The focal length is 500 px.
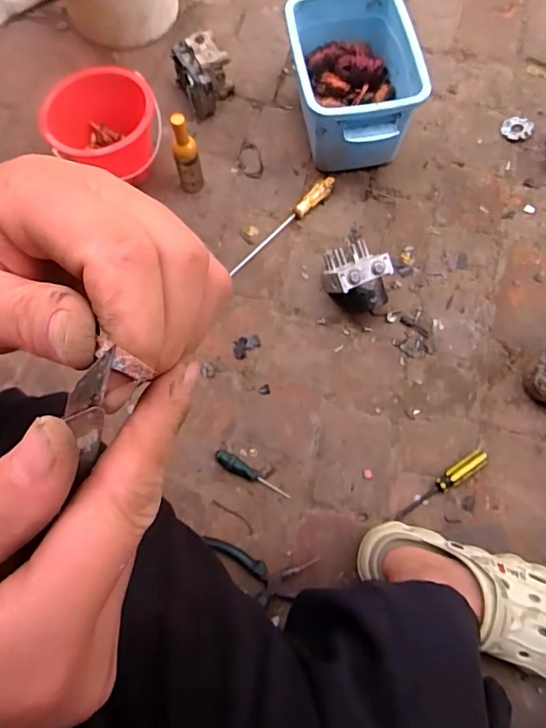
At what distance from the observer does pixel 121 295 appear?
12.7 cm

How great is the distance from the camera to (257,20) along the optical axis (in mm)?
1036

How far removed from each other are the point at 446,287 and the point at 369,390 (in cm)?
21.7

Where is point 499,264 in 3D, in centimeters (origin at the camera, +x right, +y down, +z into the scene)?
(37.3, -16.4, 82.5)

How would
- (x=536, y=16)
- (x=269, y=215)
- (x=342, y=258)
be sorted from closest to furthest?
(x=342, y=258)
(x=269, y=215)
(x=536, y=16)

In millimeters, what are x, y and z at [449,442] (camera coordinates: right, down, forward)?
(260, 116, 738)

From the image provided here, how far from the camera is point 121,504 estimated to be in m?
0.130

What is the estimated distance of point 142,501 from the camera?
13.5 cm

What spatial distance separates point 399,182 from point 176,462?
613 millimetres

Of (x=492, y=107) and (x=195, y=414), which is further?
(x=492, y=107)

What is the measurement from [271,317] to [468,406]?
0.334 metres

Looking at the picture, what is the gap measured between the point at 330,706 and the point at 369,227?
76.2cm

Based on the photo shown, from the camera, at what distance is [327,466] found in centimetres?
72.7

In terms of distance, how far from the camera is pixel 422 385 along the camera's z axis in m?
0.771

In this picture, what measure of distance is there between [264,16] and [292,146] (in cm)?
34.0

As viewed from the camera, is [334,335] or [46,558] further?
[334,335]

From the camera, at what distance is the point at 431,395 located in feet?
2.514

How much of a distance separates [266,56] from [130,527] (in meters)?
1.094

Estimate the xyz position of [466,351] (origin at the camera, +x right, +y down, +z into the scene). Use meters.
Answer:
(0.303, -0.020, 0.784)

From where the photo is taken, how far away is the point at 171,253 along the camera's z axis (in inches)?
5.46

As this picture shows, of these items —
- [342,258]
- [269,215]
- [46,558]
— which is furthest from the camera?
[269,215]

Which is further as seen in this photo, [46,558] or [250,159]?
[250,159]

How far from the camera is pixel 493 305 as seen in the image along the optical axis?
31.55 inches
